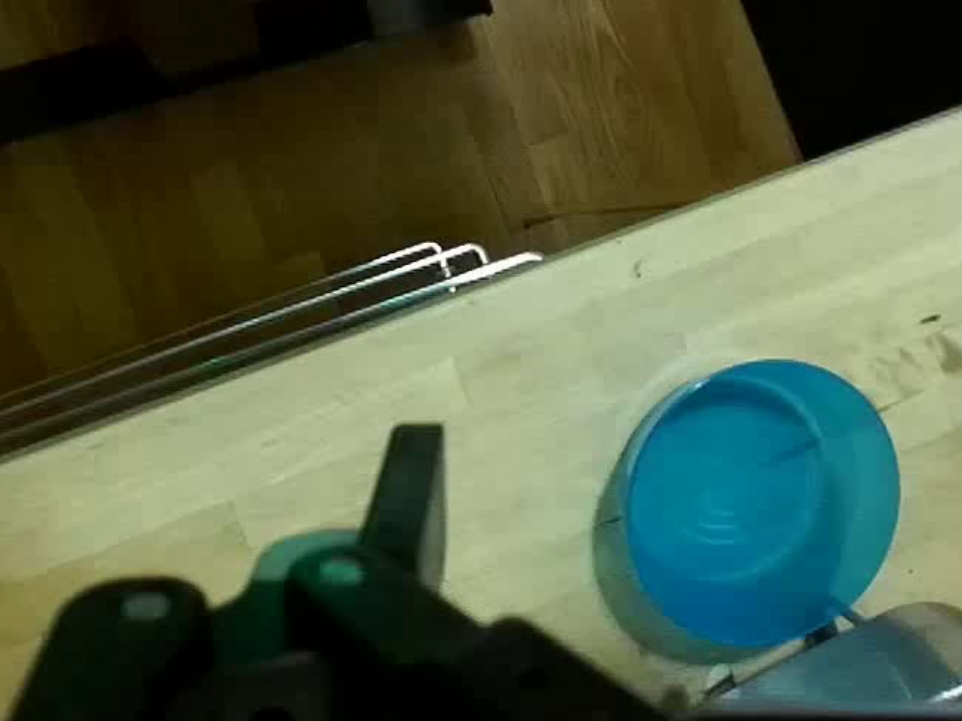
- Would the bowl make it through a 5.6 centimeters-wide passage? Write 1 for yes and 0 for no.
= 0
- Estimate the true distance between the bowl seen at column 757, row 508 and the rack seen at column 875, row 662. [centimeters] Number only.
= 9
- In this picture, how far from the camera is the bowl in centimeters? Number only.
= 48
